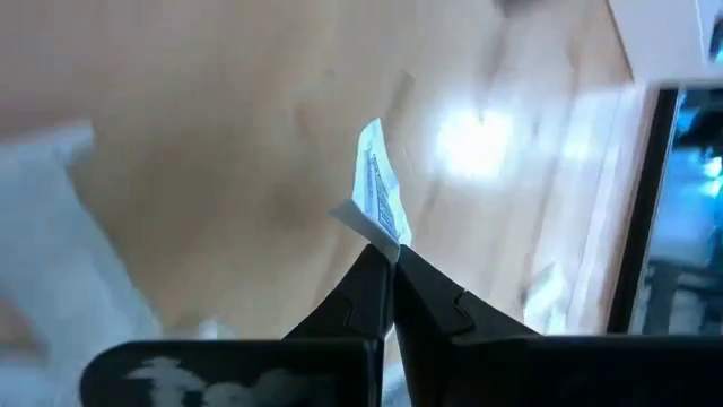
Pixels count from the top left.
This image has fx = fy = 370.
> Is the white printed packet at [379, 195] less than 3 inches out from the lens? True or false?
False
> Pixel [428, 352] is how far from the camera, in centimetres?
About 6.9 centimetres.
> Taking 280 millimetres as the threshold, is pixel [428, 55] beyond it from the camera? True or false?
False
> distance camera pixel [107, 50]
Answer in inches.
That's 3.6 inches.
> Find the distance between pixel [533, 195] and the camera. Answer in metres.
0.254 metres or so.
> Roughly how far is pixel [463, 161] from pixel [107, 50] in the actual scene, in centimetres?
My estimate is 15.8 centimetres.
